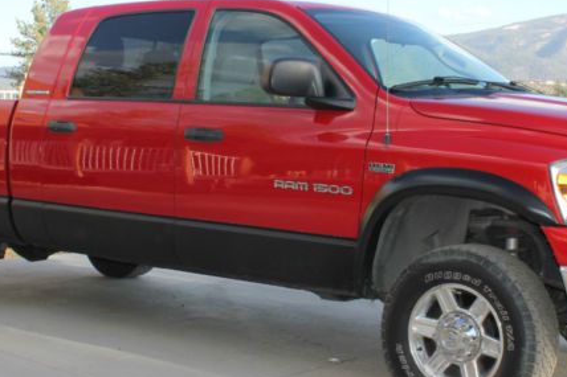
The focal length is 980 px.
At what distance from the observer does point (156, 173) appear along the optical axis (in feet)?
18.0

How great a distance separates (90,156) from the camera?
5805 millimetres

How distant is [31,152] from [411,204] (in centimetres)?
267

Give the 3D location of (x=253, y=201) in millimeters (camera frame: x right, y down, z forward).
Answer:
(-154, 68, 5080)

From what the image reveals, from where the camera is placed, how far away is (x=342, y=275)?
4.84 meters

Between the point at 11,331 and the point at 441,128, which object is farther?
the point at 11,331

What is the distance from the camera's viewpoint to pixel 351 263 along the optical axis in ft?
15.7

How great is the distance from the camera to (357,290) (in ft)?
15.9

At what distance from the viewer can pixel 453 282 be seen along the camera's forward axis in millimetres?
4367

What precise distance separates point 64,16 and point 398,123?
2791 mm

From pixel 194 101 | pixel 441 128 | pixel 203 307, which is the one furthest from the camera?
pixel 203 307

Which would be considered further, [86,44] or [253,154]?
[86,44]

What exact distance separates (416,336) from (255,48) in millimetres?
1843

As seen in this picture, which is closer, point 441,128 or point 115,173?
point 441,128

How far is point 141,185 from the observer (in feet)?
18.3

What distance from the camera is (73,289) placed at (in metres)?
7.62

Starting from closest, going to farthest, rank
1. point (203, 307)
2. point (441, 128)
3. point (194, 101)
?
point (441, 128) → point (194, 101) → point (203, 307)

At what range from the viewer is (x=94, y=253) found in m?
5.97

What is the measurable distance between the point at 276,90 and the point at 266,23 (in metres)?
0.69

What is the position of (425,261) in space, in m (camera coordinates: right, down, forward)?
(0.65, 0.33, 4.47)

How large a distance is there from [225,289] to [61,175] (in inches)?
83.6

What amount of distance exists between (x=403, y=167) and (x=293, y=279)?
2.97 feet

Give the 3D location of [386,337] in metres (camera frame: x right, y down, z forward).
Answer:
(0.48, 0.70, 4.57)
